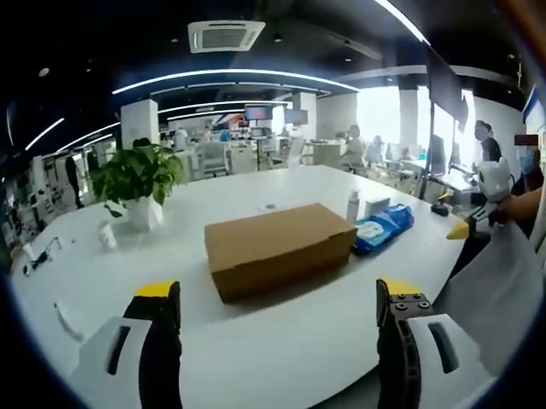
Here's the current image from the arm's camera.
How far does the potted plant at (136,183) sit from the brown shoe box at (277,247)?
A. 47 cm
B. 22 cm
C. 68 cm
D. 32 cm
A
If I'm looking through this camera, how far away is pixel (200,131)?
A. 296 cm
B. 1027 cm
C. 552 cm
C
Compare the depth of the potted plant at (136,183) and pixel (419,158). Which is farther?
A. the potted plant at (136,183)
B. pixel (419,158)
B
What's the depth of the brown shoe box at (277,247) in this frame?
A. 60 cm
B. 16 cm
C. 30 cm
C
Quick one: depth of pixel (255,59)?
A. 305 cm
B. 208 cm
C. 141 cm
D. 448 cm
A
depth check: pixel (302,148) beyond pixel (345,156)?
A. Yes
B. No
B
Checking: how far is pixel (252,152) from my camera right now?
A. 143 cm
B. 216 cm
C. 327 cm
C
